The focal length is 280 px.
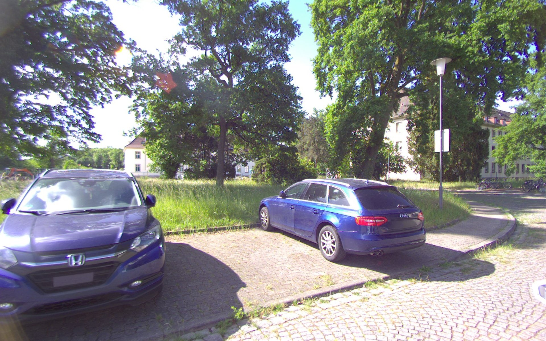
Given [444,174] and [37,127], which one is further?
[444,174]

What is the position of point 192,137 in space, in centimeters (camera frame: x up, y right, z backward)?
(563, -1370, -4646)

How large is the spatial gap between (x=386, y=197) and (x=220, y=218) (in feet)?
15.5

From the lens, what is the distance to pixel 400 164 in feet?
142

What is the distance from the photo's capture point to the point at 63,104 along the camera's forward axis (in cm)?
2397

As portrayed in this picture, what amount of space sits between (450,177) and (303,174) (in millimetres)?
23617

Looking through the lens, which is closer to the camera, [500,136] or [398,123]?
[500,136]

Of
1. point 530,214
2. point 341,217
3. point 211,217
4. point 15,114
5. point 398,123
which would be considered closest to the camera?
point 341,217

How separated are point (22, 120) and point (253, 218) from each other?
23.1 m

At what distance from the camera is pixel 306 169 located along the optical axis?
28.4m

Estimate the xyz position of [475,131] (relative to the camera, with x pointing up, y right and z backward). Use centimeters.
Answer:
(490, 2452, -3436)

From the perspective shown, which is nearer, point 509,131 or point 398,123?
point 509,131

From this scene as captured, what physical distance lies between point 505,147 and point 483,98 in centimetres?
3106

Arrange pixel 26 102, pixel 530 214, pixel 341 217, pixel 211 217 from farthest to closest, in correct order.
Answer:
pixel 26 102 > pixel 530 214 > pixel 211 217 > pixel 341 217

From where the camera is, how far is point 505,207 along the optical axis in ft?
40.7

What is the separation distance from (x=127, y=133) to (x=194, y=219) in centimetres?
4555

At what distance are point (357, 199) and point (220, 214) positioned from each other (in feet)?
15.6

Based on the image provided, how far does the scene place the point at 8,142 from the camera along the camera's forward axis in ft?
71.1

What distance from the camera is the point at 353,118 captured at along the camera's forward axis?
21.1 meters

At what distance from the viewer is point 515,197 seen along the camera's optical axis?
16.7 meters

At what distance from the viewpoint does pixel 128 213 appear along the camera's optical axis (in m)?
3.50

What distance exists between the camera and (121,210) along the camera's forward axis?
3629 mm

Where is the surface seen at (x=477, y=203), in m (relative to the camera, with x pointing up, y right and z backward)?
(-1.42, 9.72, -13.42)
